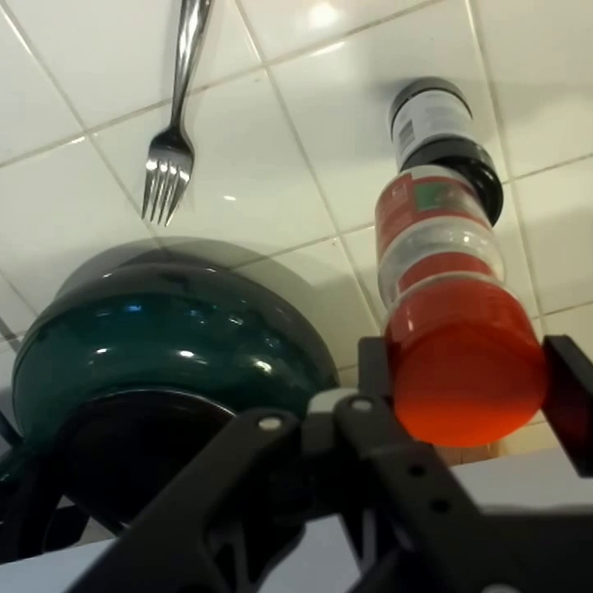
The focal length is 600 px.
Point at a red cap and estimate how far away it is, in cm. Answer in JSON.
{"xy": [470, 381], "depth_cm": 15.4}
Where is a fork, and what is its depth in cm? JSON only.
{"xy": [170, 157], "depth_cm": 34.2}
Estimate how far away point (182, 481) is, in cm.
10.0
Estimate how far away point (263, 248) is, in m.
0.39
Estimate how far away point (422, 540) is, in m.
0.08
